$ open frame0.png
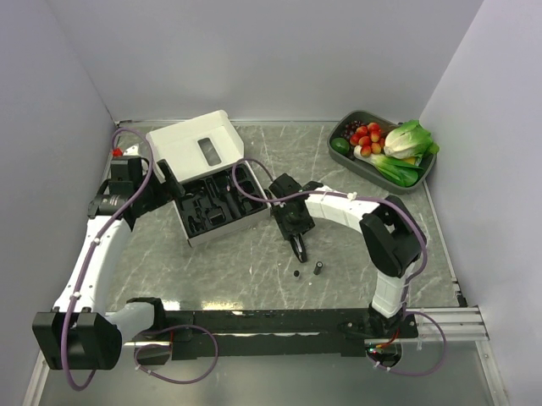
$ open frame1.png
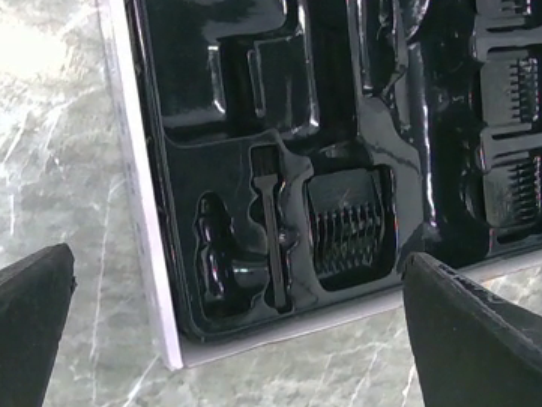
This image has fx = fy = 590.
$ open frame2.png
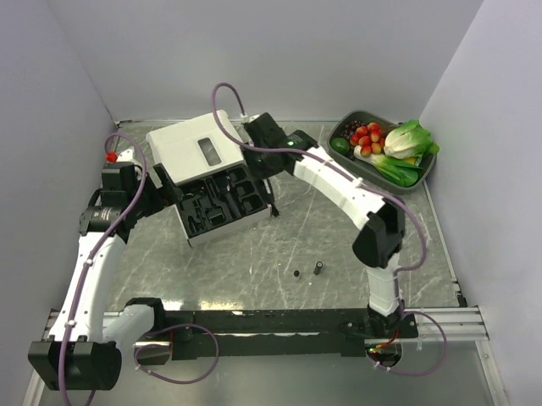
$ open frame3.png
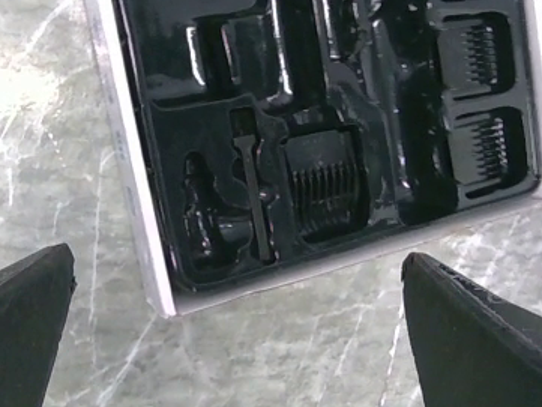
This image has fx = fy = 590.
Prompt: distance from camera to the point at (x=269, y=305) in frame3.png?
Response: 38.1 centimetres

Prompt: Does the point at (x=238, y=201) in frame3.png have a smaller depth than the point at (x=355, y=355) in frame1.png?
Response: yep

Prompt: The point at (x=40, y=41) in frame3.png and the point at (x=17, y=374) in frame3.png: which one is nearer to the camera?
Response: the point at (x=17, y=374) in frame3.png

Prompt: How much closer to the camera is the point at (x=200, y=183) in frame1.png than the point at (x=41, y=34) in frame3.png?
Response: 4.2 centimetres

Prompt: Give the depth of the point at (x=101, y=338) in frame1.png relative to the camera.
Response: 31.9 centimetres

